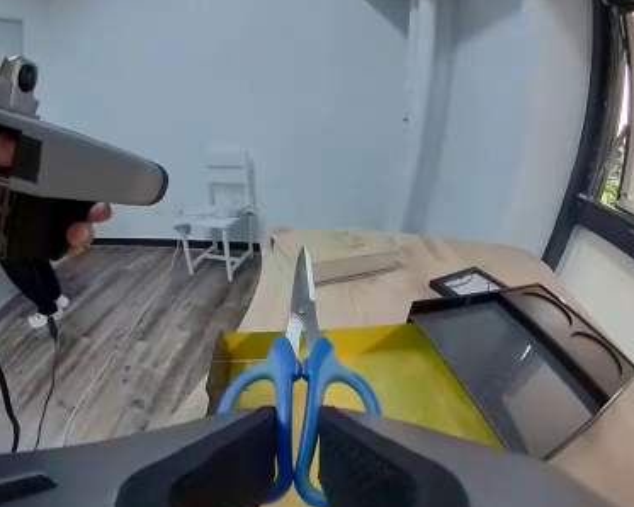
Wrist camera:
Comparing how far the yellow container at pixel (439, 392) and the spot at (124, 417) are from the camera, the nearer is the yellow container at pixel (439, 392).
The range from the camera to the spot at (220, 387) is 225 mm.
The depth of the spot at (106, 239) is 2159 mm.
